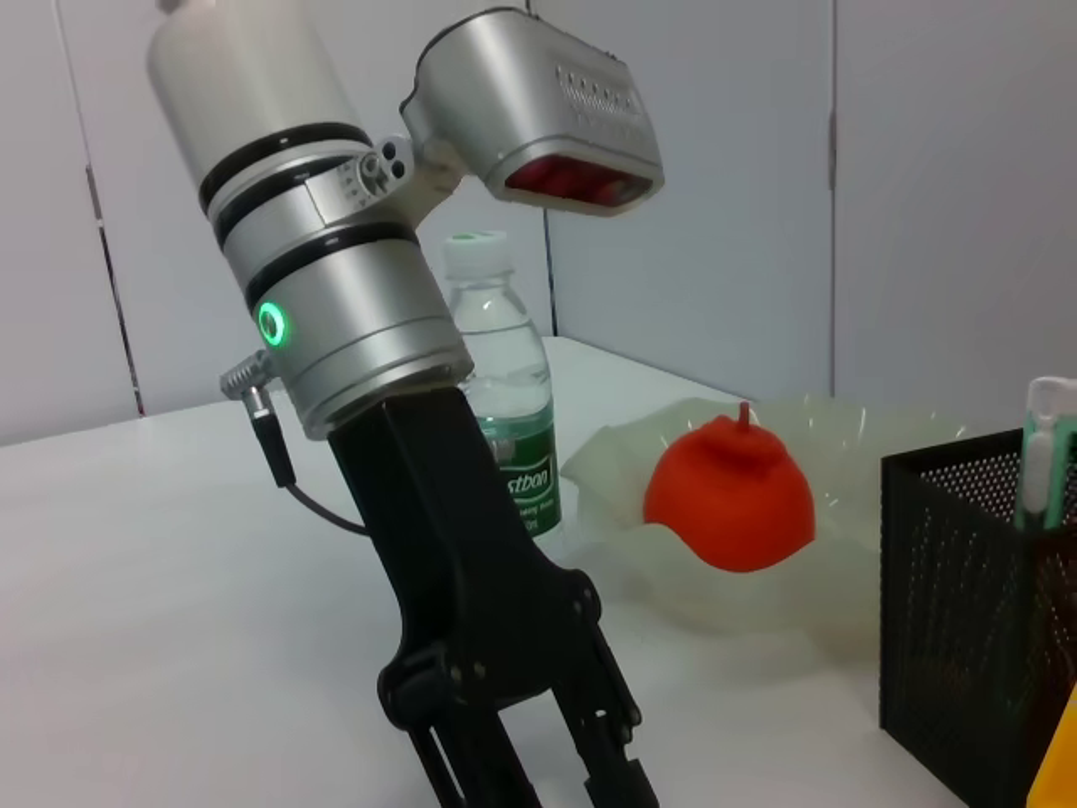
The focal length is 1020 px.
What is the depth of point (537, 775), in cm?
37.8
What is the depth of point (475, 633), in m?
0.271
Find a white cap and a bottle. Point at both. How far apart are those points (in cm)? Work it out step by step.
White cap: at (477, 256), depth ≈ 47.8 cm
Bottle: at (510, 391), depth ≈ 48.9 cm
Gap in the image plane ≈ 6.5 cm
Depth gap = 48.9 - 47.8 = 1.1 cm
Distance = √(gap in the image plane² + depth gap²) = √(6.5² + 1.1²) = 6.6 cm
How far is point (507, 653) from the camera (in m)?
0.276
